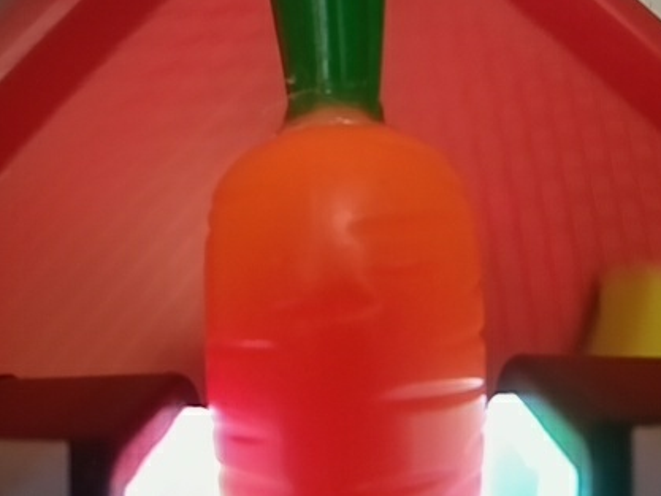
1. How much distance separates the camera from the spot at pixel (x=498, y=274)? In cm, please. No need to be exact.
15 centimetres
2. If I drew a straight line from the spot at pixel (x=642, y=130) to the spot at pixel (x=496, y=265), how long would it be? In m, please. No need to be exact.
0.07 metres
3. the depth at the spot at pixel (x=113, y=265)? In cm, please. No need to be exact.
13 centimetres
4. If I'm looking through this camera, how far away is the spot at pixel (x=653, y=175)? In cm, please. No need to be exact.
16 centimetres
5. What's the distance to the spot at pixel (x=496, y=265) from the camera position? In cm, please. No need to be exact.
15 centimetres
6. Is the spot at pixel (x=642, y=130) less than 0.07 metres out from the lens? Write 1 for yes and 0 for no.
0
